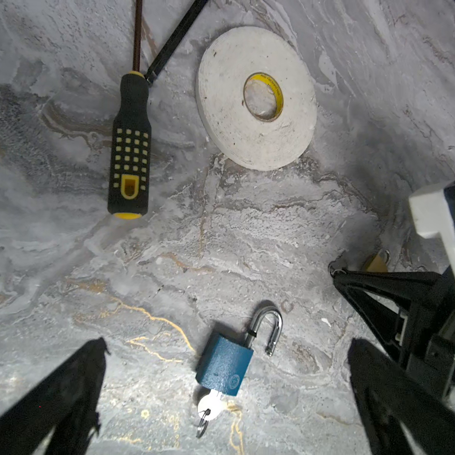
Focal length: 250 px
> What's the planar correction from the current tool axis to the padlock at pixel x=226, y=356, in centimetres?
It's 0.1 cm left and 9.0 cm down.
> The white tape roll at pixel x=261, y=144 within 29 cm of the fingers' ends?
yes
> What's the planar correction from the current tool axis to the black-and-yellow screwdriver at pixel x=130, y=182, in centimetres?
Move 6.1 cm left and 3.2 cm up.
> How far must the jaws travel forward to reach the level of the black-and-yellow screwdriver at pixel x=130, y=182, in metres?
0.091 m more.
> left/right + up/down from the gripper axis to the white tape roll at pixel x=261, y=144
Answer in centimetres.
Go 3.1 cm right and 3.8 cm up.
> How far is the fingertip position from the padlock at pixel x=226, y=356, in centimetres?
The padlock at pixel x=226, y=356 is 11.2 cm away.
